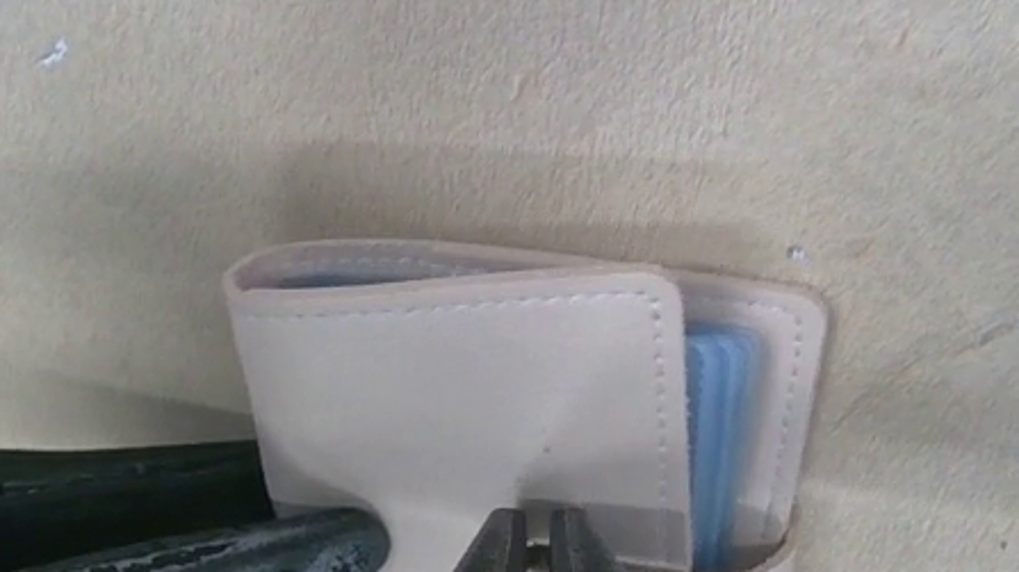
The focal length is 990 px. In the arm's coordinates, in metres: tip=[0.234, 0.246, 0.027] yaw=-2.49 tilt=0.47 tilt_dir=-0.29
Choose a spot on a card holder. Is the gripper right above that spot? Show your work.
Card holder: at (466, 370)
Going straight down, the gripper lands at: (572, 461)
Gap right in the picture ≈ -0.012 m
Gap up in the picture ≈ 0.024 m
Picture right, in the arm's axes = (cos(yaw), sin(yaw)) = (cos(-2.49), sin(-2.49)) = (-0.795, -0.606)
Picture up, in the arm's axes = (-sin(yaw), cos(yaw)) = (0.606, -0.795)
Move = gap right × picture right + gap up × picture up = -0.012 × (-0.795, -0.606) + 0.024 × (0.606, -0.795) = (0.024, -0.012) m
Goal = tip + move = (0.234, 0.246) + (0.024, -0.012) = (0.258, 0.234) m
Distance to move = √(0.024² + (-0.012)²) = 0.027 m
Lined up (within 0.02 m)? 0.027 ≥ 0.02, so no
